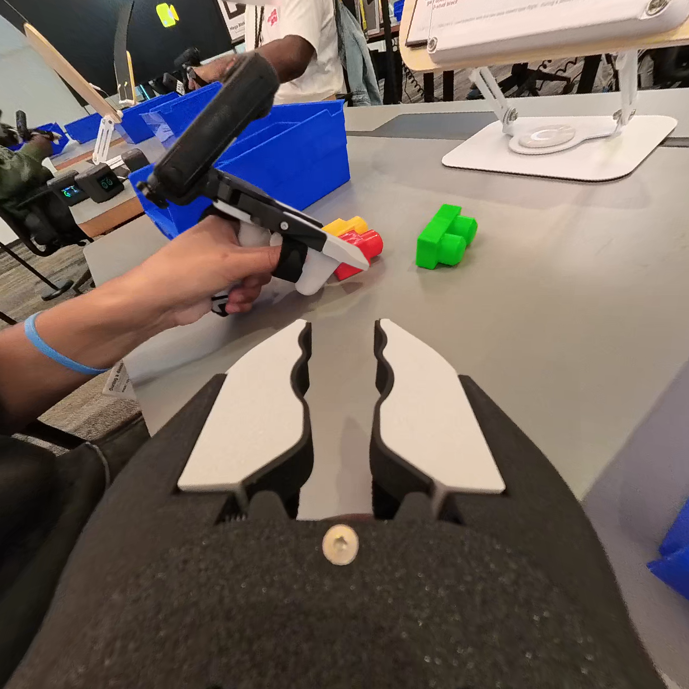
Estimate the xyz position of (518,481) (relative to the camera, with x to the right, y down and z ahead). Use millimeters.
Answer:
(38, 30, 63)

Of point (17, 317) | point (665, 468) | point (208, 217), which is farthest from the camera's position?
point (17, 317)

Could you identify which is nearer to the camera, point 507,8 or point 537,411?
point 537,411

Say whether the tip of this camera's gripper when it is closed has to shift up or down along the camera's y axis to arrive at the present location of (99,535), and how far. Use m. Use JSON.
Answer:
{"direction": "down", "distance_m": 0.045}

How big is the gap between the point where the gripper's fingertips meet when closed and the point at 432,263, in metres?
0.174

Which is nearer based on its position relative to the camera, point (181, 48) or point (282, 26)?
point (282, 26)

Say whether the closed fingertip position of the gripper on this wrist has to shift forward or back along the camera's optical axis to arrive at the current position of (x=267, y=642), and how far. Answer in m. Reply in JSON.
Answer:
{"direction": "back", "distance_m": 0.104}

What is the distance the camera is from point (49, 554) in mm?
231

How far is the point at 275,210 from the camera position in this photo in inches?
8.75

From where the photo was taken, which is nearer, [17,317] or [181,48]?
[17,317]

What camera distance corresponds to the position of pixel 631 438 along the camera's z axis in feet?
0.511

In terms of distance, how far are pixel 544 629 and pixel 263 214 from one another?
0.812 ft

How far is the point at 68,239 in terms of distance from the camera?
1750mm

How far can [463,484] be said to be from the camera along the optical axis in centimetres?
6.3

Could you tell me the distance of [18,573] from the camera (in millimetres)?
210

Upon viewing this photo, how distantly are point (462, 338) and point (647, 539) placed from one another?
0.140 m

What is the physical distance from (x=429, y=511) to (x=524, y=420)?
0.495 feet

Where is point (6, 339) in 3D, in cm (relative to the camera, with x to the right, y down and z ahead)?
(-28.0, -0.4, 23.9)

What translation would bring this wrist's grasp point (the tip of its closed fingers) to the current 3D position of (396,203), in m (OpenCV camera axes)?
(0.071, -0.180, 0.246)

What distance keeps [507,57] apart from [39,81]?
5053 mm

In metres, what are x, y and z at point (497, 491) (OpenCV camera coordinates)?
(0.033, 0.031, 0.062)

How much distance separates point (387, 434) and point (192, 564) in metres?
0.046

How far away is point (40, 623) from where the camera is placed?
19.8 cm

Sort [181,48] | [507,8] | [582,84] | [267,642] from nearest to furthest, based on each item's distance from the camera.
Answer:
1. [267,642]
2. [507,8]
3. [582,84]
4. [181,48]

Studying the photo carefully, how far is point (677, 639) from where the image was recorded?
111 millimetres

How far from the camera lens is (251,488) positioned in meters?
0.063

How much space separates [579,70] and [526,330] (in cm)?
353.0
